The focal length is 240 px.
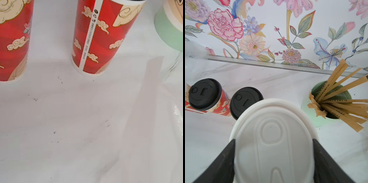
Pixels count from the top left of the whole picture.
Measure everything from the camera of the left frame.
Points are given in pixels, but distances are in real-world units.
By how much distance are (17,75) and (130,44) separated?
204 mm

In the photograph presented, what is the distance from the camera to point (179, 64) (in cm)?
46.1

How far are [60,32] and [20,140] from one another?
182mm

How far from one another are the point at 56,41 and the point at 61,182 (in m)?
0.211

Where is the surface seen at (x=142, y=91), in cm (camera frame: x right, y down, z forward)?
(8.9, 0.1, 40.5)

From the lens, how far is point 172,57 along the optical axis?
0.464 meters

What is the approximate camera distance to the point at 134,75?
41.9 cm

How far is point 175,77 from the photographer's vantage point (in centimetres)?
44.2

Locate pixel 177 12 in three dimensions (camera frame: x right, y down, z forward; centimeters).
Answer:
(15.4, -13.0, 42.3)

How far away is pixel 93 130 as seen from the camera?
1.158ft

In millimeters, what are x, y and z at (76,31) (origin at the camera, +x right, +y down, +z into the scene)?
(-16, -74, 349)

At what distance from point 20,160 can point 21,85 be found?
0.330 feet

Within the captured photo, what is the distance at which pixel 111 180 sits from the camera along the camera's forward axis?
0.323 m

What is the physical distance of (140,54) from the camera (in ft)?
1.463

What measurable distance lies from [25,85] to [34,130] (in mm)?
64

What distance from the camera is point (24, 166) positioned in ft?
1.019

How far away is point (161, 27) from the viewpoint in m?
0.463
